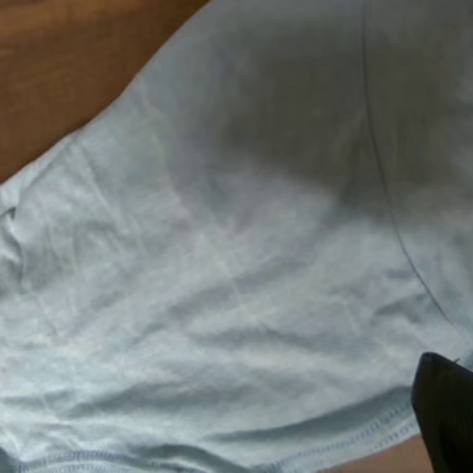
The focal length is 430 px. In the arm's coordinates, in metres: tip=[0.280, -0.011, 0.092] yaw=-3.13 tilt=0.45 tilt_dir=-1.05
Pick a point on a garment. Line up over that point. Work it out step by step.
Garment: pixel (327, 209)
Spot straight below the gripper: (252, 302)
Gap right in the image ≈ 0.032 m
Gap up in the image ≈ 0.043 m
Image right, in the arm's axes = (cos(yaw), sin(yaw)) = (cos(-3.13), sin(-3.13)) = (-1.000, -0.012)
Image up, in the arm's axes = (-sin(yaw), cos(yaw)) = (0.012, -1.000)
Move = gap right * image right + gap up * image up = 0.032 * (-1.000, -0.012) + 0.043 * (0.012, -1.000) = (-0.031, -0.043) m
Target = tip + move = (0.280, -0.011) + (-0.031, -0.043) = (0.249, -0.054) m
Distance to move = sqrt((-0.031)^2 + (-0.043)^2) = 0.053 m
Lined up to begin with (within 0.02 m)? 0.053 >= 0.02, so no
